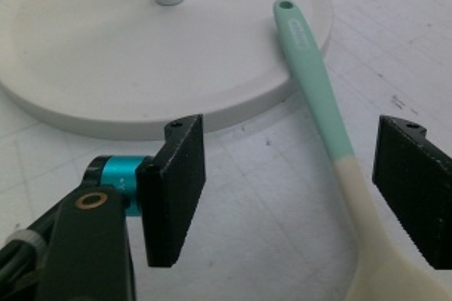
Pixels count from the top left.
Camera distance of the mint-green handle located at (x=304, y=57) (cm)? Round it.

16 cm

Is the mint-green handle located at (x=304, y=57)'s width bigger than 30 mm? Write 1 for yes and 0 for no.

0

